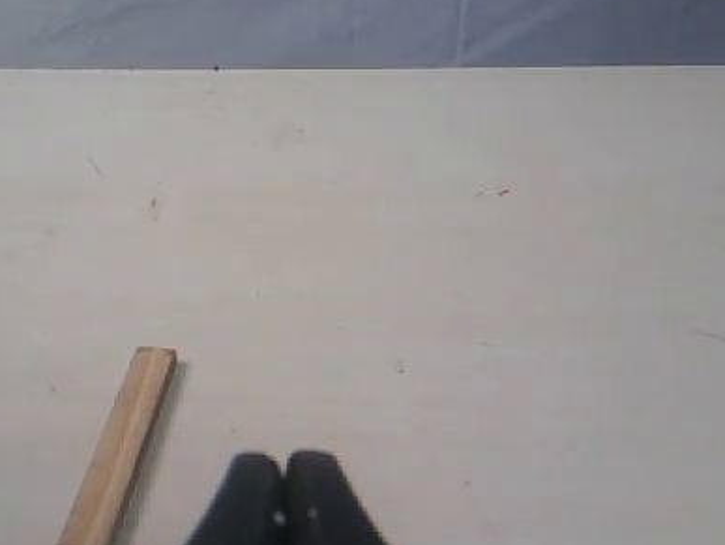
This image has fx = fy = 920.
Of the surface at column 311, row 293 and the surface at column 130, row 418, the one in front from the camera's view is the surface at column 130, row 418.
Judging by eye, the surface at column 218, row 199 is 53 cm from the camera.
In camera coordinates, the surface at column 465, row 313 has a depth of 45 cm.
The image puts the surface at column 120, row 235 at a depth of 50 cm.
Between the surface at column 493, row 251 and the surface at column 137, row 411, the nearer to the camera turns out to be the surface at column 137, row 411.
